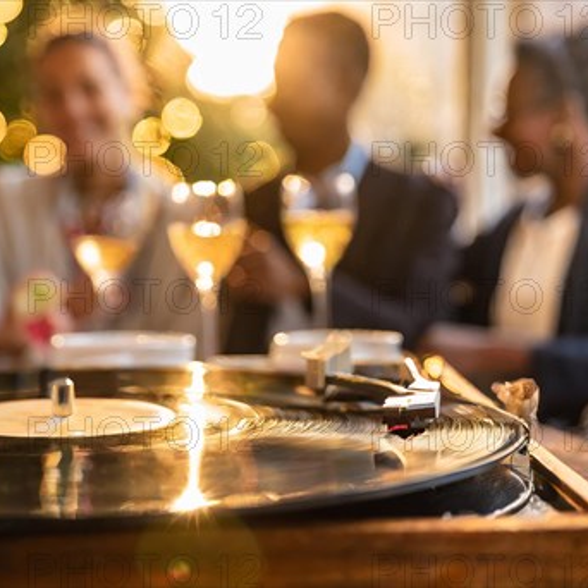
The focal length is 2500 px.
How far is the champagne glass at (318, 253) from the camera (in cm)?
146.6
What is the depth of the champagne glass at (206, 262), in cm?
138.3
